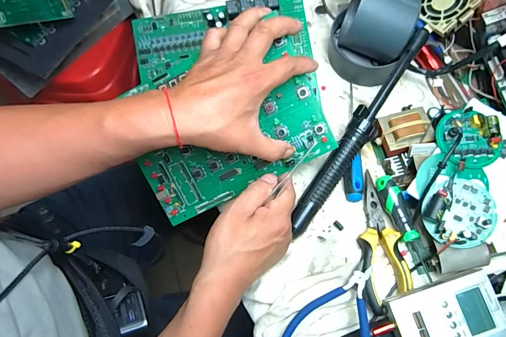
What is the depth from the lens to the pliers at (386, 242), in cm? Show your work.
Opposite edges: (367, 171), (382, 313)
True size across the line of sight ≈ 15.7 cm
Apparent size = √((382 − 367)² + (313 − 171)²) = 143 px
Focal length ≈ 330 px
Distance from the camera = focal length × true size ÷ apparent size = 330 × 15.7 ÷ 143 = 36.2 cm
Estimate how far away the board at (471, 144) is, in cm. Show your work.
Opposite edges: (435, 137), (502, 138)
True size across the line of sight ≈ 7.5 cm
Apparent size = √((502 − 435)² + (138 − 137)²) = 67 px
Distance from the camera = focal length × true size ÷ apparent size = 330 × 7.5 ÷ 67 = 36.9 cm
